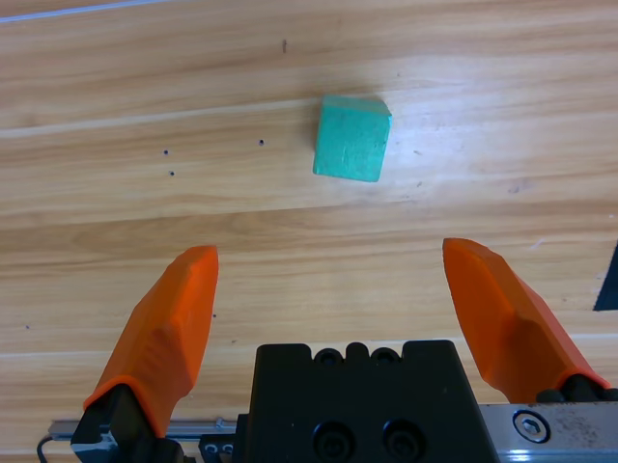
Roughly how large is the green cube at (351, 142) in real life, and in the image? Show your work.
True size ≈ 4.7 cm
Edges: (347, 177), (358, 99)
Apparent size = √((358 - 347)² + (177 - 99)²) = 79 px
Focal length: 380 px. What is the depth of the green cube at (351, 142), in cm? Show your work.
Distance from the camera = focal length · true size / apparent size = 380 · 4.7 / 79 = 22.6 cm
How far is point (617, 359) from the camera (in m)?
0.34
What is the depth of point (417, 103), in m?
0.24
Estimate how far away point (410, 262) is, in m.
0.30
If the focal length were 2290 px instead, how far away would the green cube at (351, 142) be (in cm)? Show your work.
Distance from the camera = focal length · true size / apparent size = 2290 · 4.7 / 79 = 136.2 cm
